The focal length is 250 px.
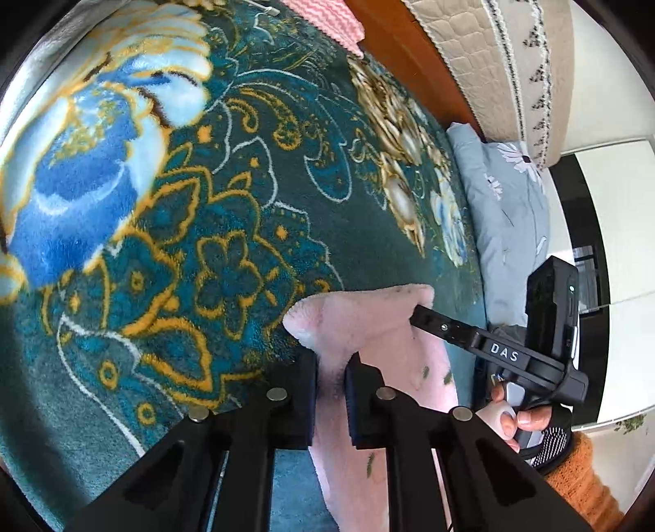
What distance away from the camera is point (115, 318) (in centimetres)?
6.6

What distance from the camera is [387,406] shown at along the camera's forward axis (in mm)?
72

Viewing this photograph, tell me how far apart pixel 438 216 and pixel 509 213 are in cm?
49.7

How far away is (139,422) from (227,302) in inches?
2.54

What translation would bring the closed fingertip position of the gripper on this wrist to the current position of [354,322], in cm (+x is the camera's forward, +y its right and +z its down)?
(0.1, 1.5, -1.3)

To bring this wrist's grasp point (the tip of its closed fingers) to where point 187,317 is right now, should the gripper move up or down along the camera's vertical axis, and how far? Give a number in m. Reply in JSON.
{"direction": "up", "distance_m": 0.021}

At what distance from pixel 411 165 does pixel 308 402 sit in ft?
1.156

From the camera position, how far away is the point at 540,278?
167 mm

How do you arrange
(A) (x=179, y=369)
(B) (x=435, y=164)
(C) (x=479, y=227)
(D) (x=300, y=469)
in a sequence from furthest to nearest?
1. (C) (x=479, y=227)
2. (B) (x=435, y=164)
3. (D) (x=300, y=469)
4. (A) (x=179, y=369)

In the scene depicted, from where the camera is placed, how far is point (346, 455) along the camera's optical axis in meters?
0.111

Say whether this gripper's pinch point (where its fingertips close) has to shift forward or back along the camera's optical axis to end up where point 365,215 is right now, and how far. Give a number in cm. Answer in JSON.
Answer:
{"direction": "forward", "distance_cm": 7.6}

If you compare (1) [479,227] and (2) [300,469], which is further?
(1) [479,227]

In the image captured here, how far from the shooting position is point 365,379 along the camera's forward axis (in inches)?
3.61

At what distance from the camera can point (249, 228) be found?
0.385 feet

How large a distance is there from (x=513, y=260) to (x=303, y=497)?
85.9 cm

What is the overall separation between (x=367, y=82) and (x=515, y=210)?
670mm

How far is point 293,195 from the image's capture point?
0.145 metres

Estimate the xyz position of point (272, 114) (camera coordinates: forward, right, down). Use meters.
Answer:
(0.140, -0.036, -0.112)

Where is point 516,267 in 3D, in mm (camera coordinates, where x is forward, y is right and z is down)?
(664, 637, -46)

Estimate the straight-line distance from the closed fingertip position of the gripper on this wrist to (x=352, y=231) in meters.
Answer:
0.093

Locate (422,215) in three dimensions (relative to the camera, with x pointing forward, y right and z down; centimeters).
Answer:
(32.3, 13.3, -9.2)

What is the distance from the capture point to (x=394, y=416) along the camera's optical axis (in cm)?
6.8

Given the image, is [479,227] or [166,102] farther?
[479,227]

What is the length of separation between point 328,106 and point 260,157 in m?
0.119

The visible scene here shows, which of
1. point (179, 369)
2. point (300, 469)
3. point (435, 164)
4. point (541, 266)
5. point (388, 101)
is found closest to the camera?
point (179, 369)

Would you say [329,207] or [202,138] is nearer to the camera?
[202,138]

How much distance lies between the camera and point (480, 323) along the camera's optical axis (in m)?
0.501
